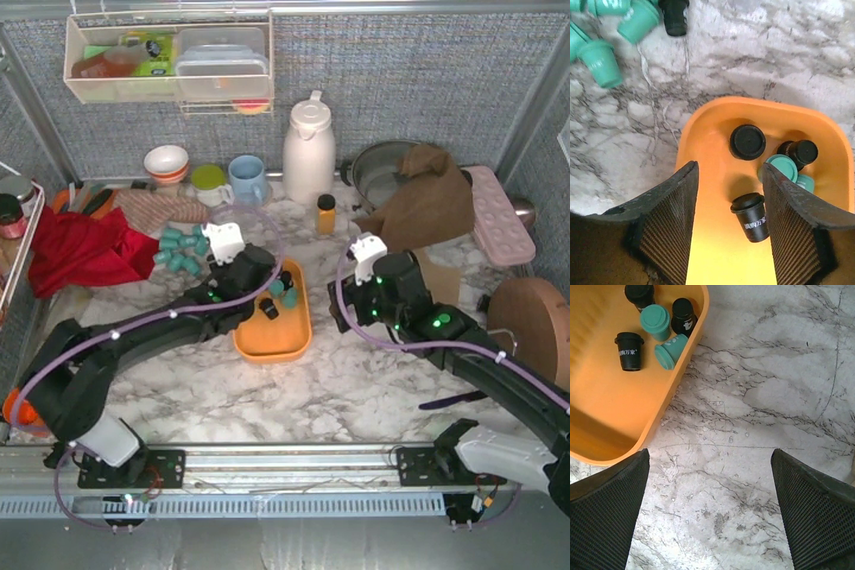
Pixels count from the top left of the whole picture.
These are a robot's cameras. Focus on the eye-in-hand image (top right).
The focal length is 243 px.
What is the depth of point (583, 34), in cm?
24.2
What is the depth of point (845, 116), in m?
0.31
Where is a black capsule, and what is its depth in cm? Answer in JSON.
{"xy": [751, 218], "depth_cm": 23.3}
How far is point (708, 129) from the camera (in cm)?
25.5
